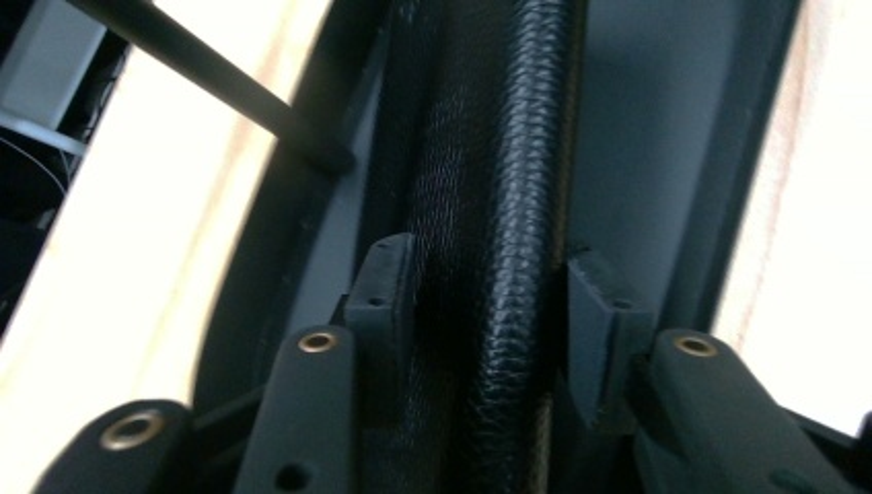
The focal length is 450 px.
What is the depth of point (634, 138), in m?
0.14
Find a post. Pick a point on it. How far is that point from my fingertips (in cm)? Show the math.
Where the fingertips would meet: pixel (474, 277), depth ~ 11.4 cm
Post: pixel (227, 89), depth ~ 13.5 cm
Ahead = object depth - fingertip depth = 13.5 - 11.4 = 2.1 cm
Right of the fingertips ~ -7.3 cm
Down from the fingertips ~ -5.6 cm
Straight-line distance = sqrt(ahead**2 + right**2 + down**2) = sqrt(2.1**2 + (-7.3)**2 + (-5.6)**2) = 9.4 cm
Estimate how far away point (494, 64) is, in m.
0.10
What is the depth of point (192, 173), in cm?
24.6
